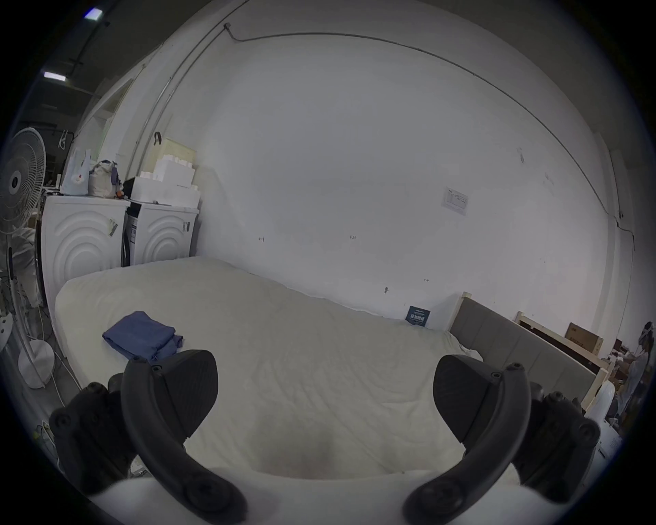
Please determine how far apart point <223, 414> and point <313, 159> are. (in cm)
147 cm.
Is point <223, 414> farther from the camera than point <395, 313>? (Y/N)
N.
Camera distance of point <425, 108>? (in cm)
112 cm.
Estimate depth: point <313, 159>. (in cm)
128 cm.
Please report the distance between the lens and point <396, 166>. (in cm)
122 cm.
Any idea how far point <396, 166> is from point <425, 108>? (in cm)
67 cm.
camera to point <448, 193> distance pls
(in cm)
120 cm.
